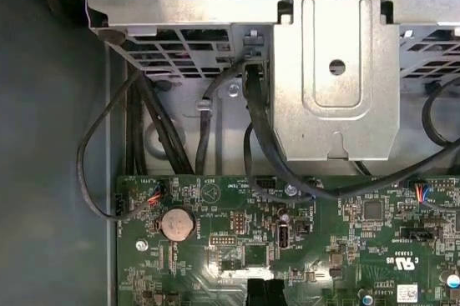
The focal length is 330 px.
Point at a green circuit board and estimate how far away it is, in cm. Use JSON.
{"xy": [357, 227], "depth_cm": 20.8}
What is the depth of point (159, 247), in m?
0.210
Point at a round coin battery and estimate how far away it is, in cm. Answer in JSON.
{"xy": [177, 223], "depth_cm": 20.3}
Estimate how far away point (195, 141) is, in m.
0.225
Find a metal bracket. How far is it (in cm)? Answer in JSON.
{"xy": [337, 70], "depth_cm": 12.7}
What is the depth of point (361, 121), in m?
0.126
